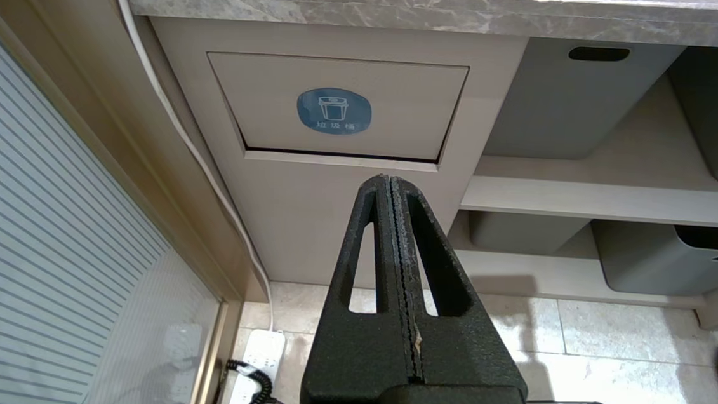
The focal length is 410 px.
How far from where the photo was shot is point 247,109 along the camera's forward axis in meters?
0.570

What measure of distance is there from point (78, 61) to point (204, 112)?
163mm

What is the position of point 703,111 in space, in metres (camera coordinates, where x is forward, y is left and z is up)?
(0.812, -0.658, 0.173)

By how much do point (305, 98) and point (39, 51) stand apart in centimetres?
27.7

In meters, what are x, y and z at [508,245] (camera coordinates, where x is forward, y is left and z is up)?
(1.110, -0.393, -0.115)

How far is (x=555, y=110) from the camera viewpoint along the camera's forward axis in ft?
2.229

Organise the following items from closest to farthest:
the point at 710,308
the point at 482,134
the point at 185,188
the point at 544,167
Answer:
1. the point at 482,134
2. the point at 185,188
3. the point at 544,167
4. the point at 710,308

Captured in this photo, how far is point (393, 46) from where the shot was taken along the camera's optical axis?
1.482ft

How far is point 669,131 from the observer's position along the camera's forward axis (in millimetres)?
837

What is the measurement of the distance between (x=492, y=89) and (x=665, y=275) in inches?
30.52

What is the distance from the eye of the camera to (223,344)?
0.999 metres

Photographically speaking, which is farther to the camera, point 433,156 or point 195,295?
point 195,295

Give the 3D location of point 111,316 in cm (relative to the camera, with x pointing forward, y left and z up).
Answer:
(57.0, 34.4, -15.8)

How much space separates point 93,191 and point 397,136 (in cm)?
40.1

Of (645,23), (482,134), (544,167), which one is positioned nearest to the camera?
(645,23)

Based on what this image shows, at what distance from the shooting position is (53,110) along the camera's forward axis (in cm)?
42.8

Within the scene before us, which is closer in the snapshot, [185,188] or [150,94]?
[150,94]

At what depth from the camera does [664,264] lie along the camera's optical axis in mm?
915

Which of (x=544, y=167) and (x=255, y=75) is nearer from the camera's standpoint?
(x=255, y=75)

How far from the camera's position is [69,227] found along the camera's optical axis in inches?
18.55

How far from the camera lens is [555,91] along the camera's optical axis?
2.114ft

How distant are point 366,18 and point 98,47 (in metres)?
0.275

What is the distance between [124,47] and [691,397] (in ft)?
4.450
